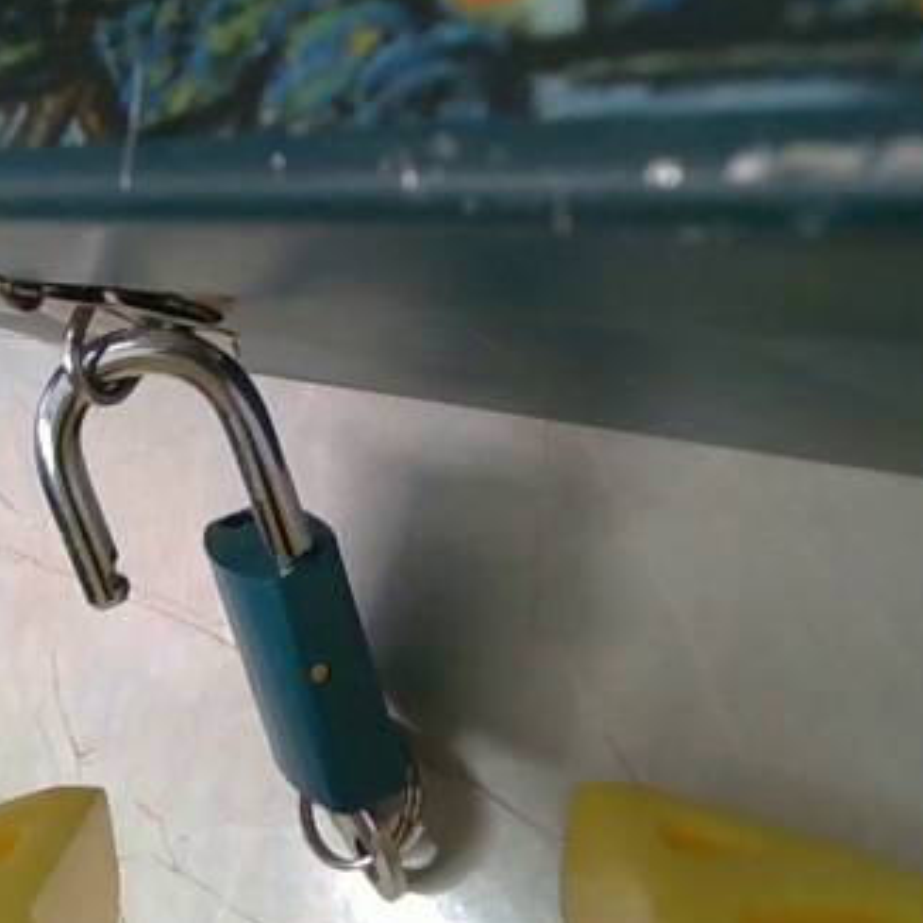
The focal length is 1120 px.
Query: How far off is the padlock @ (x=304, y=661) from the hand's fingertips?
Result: Estimated at 1.5 centimetres.
